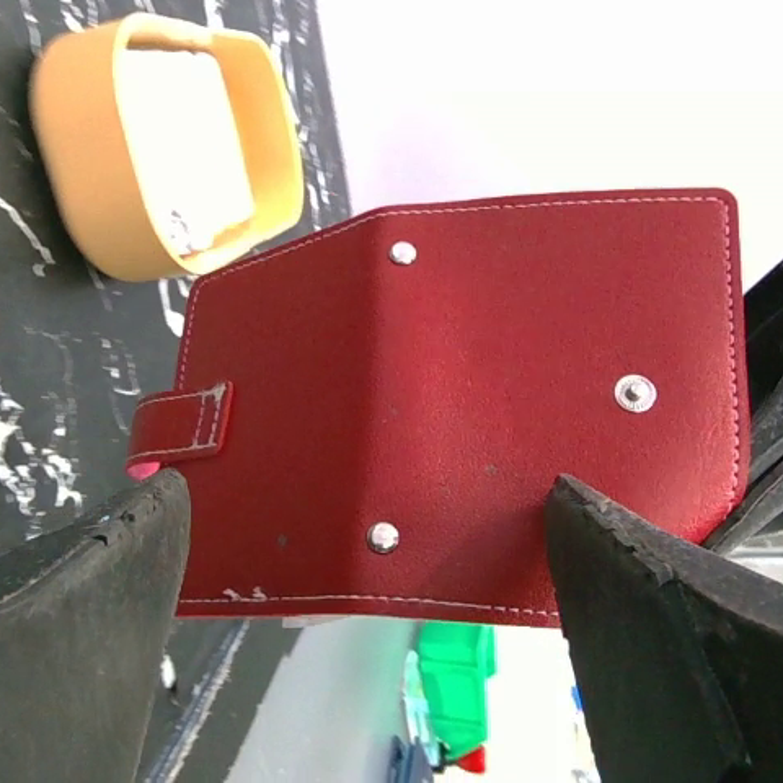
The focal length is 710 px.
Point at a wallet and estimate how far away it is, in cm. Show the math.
Pixel: (470, 349)
Opposite edges: (132, 432), (746, 399)
Size in the image = sqrt((746 - 132)**2 + (432 - 399)**2) = 615 px
True size ~ 15.1 cm
Depth = focal length * true size / size in the image = 710 * 15.1 / 615 = 17.4 cm
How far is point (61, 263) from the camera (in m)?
0.278
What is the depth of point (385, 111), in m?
0.695
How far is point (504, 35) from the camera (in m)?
0.646
